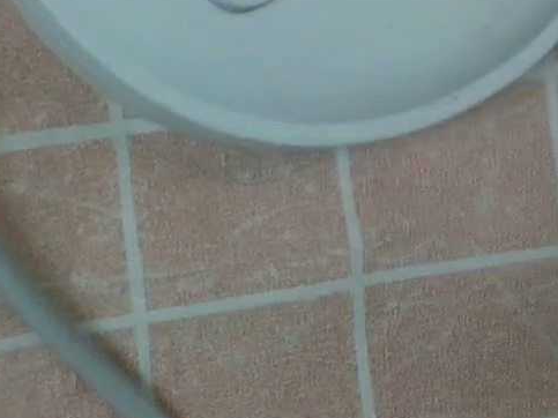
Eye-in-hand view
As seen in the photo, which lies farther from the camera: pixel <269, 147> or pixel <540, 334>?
pixel <540, 334>
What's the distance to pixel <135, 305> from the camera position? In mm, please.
223
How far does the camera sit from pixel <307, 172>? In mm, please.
238
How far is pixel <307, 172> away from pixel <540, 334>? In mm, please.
69
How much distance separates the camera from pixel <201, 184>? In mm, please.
229
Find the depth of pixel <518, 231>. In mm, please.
256
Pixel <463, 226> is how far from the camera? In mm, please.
251
